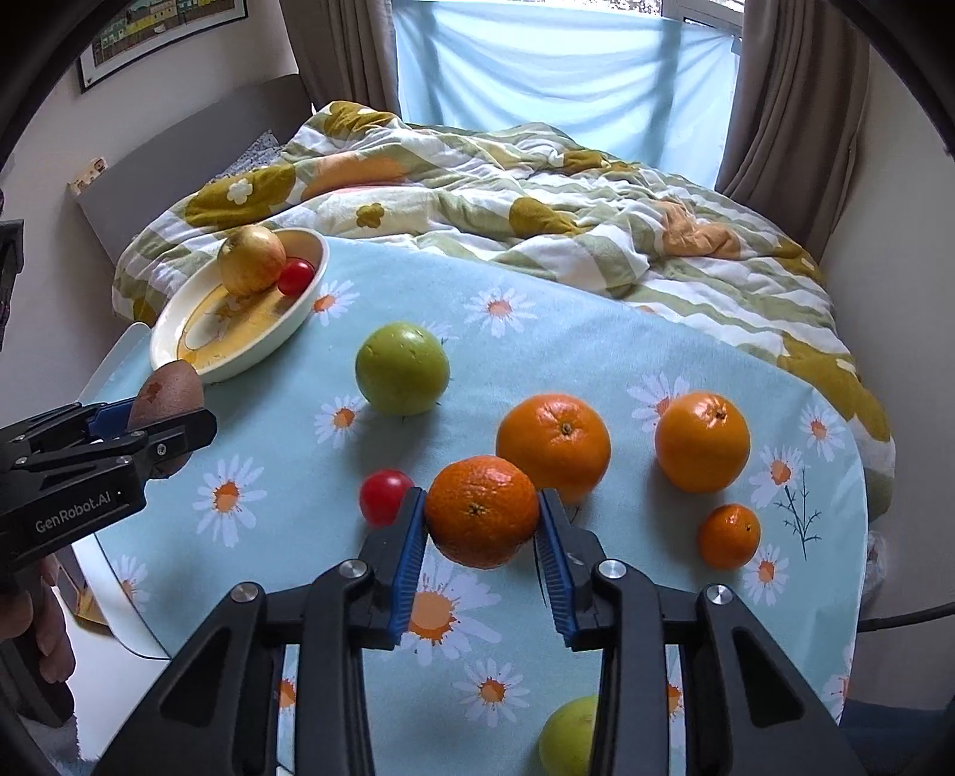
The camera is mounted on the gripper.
If they were exactly equal in size, which would fill less of the frame: the small glossy red tomato at <382, 491> or the bright orange mandarin at <482, 510>? Answer in JSON. -> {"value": "the small glossy red tomato"}
Trimming the picture strip by strip from its top, does the green apple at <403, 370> survive longer than the bright orange mandarin at <482, 510>? Answer in JSON. -> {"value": "no"}
